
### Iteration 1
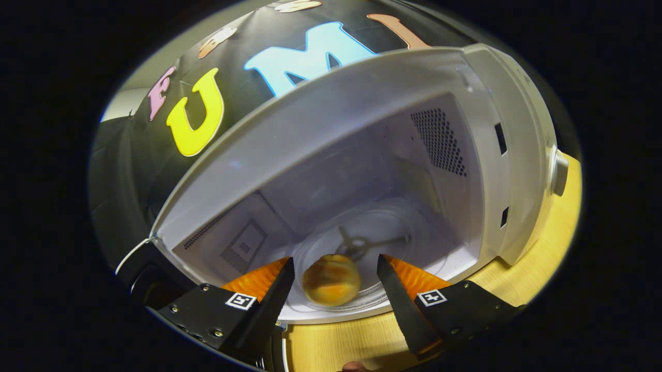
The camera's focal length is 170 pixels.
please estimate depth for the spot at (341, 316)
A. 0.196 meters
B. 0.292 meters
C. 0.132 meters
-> C
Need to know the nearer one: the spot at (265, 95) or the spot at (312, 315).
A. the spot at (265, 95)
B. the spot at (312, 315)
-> B

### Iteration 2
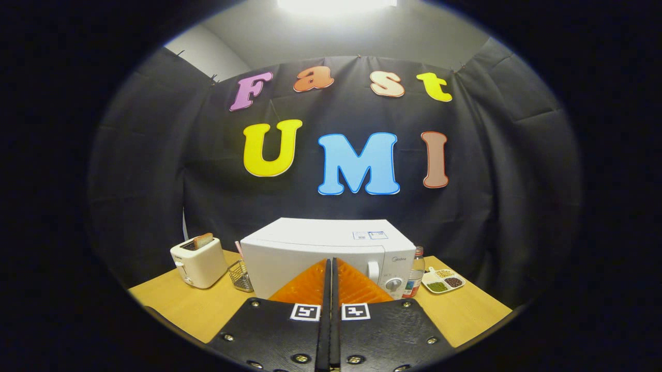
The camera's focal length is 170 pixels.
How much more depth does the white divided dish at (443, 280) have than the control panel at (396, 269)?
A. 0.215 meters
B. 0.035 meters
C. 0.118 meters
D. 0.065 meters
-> C
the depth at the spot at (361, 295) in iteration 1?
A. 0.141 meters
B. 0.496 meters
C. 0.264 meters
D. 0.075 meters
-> A
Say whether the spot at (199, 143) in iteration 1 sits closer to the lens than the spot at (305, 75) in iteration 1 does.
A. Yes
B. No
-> B
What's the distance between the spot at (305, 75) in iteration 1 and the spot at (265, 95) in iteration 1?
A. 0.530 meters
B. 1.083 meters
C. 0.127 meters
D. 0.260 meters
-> C
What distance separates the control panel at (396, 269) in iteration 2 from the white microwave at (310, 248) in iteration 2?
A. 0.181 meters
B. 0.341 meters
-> A
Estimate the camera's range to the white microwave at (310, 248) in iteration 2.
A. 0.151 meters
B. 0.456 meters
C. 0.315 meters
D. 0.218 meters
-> C
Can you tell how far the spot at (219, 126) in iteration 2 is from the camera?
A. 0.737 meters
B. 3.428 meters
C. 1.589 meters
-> A
